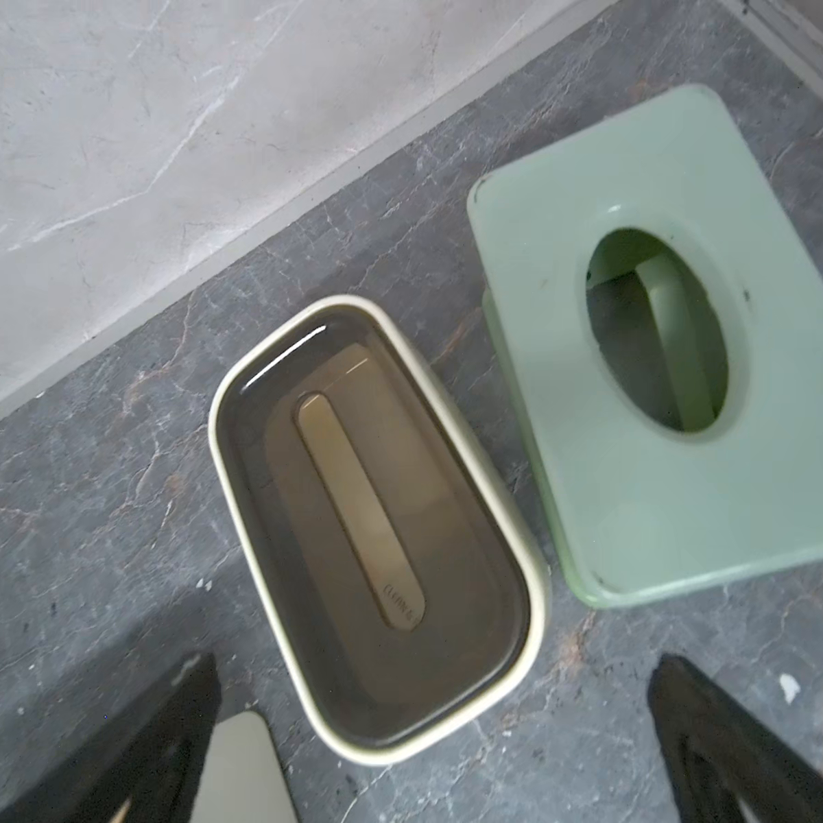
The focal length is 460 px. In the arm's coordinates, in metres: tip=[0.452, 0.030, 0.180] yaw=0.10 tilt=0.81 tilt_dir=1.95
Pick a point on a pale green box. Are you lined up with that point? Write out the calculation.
Pale green box: pixel (806, 464)
Going straight down, the gripper lands at: (510, 623)
Error right in the image ≈ 0.100 m
Error up in the image ≈ 0.050 m
Image right, in the arm's axes = (cos(yaw), sin(yaw)) = (cos(0.10), sin(0.10)) = (0.995, 0.100)
Image up, in the arm's axes = (-sin(yaw), cos(yaw)) = (-0.100, 0.995)
Move = error right × image right + error up × image up = 0.100 × (0.995, 0.100) + 0.050 × (-0.100, 0.995) = (0.095, 0.060) m
New position = tip + move = (0.452, 0.030) + (0.095, 0.060) = (0.547, 0.090) m
Length of the move = √(0.095² + 0.060²) = 0.112 m
Lined up (within 0.02 m)? 0.112 ≥ 0.02, so no
